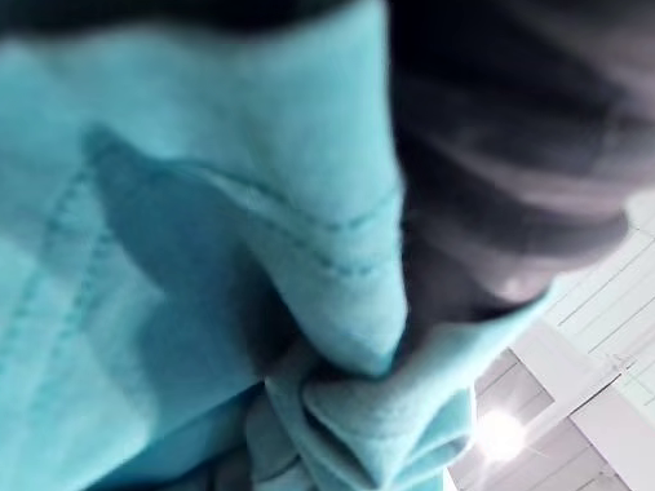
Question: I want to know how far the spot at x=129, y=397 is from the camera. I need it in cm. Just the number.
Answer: 6

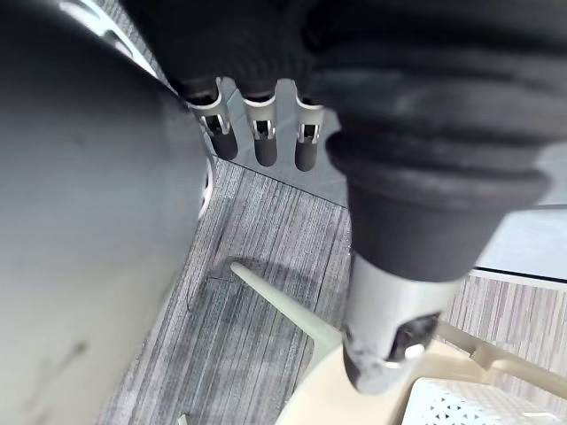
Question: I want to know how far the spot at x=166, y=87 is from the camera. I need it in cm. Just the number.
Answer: 7

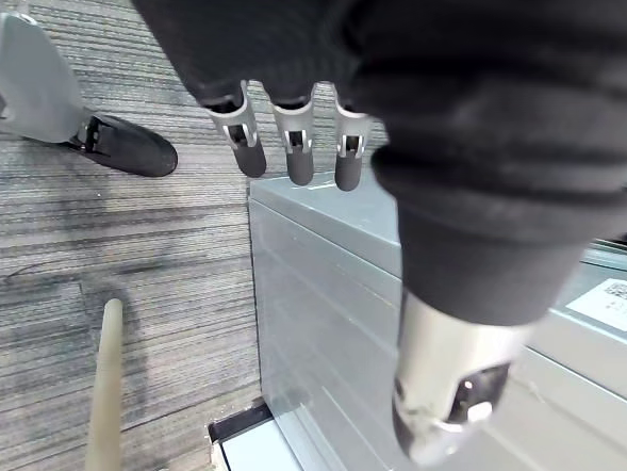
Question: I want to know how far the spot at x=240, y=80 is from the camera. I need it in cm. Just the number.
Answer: 8

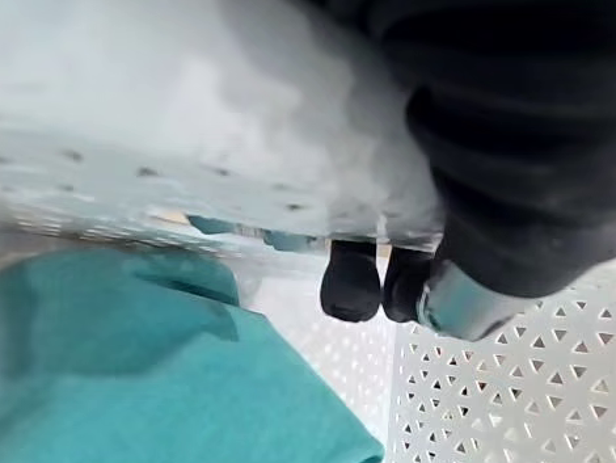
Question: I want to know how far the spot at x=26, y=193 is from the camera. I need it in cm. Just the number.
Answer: 9

